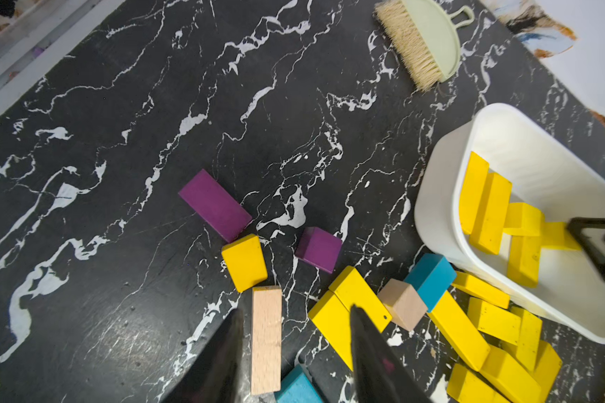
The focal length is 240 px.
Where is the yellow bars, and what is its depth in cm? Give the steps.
Pixel: (457, 331)
Endpoints: (448, 342), (472, 323)
Size in pixels = sqrt((472 - 448)**2 + (342 - 323)**2) = 31 px
True size ~ 3.3 cm
Distance from the camera = focal length * true size / size in pixels = 240 * 3.3 / 31 = 25.5 cm
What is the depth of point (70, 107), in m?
0.195
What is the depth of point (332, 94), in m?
0.264
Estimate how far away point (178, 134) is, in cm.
21.5
